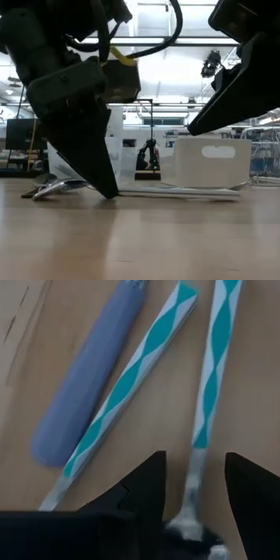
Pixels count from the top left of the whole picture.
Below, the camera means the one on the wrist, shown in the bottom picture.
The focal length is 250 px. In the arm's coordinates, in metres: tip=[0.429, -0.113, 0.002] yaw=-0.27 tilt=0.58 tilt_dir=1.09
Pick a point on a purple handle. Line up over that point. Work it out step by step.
Purple handle: at (85, 381)
Going straight down, the gripper lands at: (199, 466)
Offset right in the picture ~ -0.049 m
Offset up in the picture ~ 0.035 m
Picture right, in the arm's axes = (cos(yaw), sin(yaw)) = (cos(-0.27), sin(-0.27)) = (0.964, -0.267)
Picture up, in the arm's axes = (-sin(yaw), cos(yaw)) = (0.267, 0.964)
Move = offset right * picture right + offset up * picture up = -0.049 * (0.964, -0.267) + 0.035 * (0.267, 0.964) = (-0.038, 0.047) m
Goal = tip + move = (0.429, -0.113) + (-0.038, 0.047) = (0.391, -0.066) m
Distance to move = sqrt((-0.038)**2 + 0.047**2) = 0.060 m
Lined up before the move (within 0.02 m)? 0.060 >= 0.02, so no
